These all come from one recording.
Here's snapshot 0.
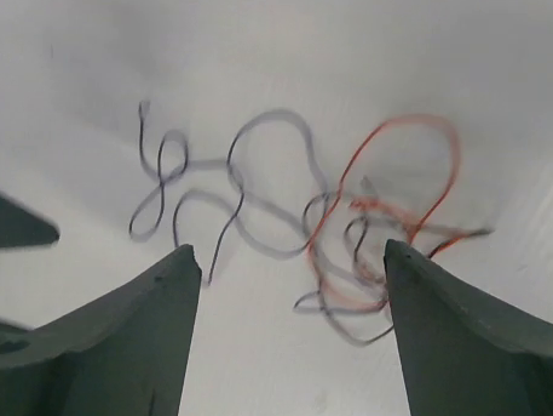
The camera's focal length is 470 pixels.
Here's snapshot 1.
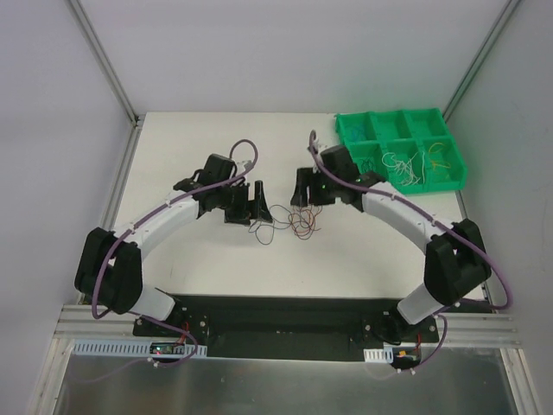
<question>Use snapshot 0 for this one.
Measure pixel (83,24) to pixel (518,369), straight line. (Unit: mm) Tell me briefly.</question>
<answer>Between pixel (83,24) and pixel (518,369), the distance is 400 mm.</answer>
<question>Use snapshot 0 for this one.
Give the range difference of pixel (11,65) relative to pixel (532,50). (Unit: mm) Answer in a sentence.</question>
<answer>Pixel (11,65) is farther from the camera than pixel (532,50) by 168 mm.</answer>
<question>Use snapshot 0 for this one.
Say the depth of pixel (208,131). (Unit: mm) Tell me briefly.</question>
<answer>Pixel (208,131) has a depth from the camera of 340 mm.</answer>
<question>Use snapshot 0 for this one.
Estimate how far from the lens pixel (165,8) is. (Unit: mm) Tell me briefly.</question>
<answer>Pixel (165,8) is at a depth of 341 mm.</answer>
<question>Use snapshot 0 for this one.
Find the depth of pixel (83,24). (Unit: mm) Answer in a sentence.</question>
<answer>The distance between the camera and pixel (83,24) comes out to 375 mm.</answer>
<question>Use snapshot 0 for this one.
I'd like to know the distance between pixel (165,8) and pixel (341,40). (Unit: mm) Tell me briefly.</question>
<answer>The distance of pixel (165,8) from pixel (341,40) is about 137 mm.</answer>
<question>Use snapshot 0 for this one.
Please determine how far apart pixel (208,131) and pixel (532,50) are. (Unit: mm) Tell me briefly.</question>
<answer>As the crow flies, pixel (208,131) to pixel (532,50) is 212 mm.</answer>
